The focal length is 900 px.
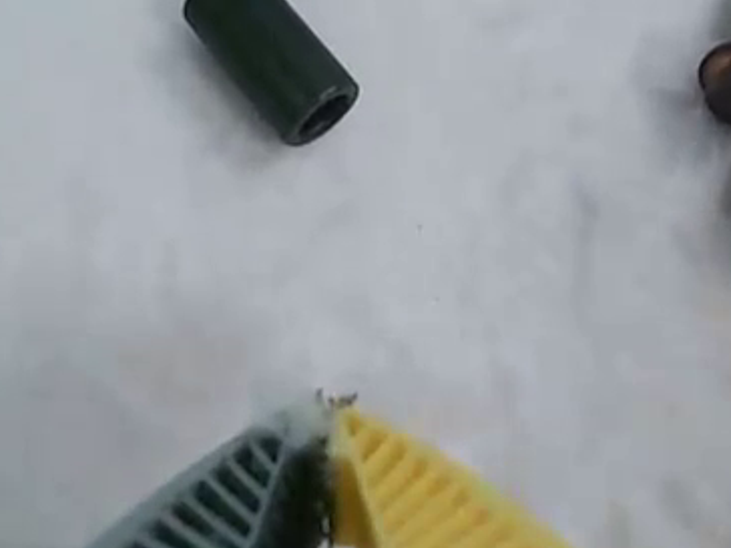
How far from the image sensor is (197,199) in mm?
178

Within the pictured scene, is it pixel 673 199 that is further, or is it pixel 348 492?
pixel 673 199

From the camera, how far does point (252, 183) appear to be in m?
0.181

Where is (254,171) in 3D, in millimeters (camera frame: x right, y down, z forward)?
(-22, -21, 182)

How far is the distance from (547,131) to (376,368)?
6.5cm

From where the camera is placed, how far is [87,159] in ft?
0.583

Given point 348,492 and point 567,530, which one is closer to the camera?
point 348,492

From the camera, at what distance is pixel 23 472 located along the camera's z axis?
0.521ft

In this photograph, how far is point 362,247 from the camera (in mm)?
180

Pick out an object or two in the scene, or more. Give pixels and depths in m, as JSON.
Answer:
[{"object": "loose black sleeve", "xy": [270, 51], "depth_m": 0.174}]

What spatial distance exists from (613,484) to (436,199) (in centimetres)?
6.5

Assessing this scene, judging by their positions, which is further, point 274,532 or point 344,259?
point 344,259

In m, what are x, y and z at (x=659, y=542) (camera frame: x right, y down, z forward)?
(0.055, 0.050, 0.170)

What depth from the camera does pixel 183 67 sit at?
187mm

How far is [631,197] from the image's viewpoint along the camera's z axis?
0.192 m

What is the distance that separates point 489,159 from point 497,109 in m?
0.012

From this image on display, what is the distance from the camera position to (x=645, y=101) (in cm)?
20.0

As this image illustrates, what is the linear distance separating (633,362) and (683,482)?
24 millimetres
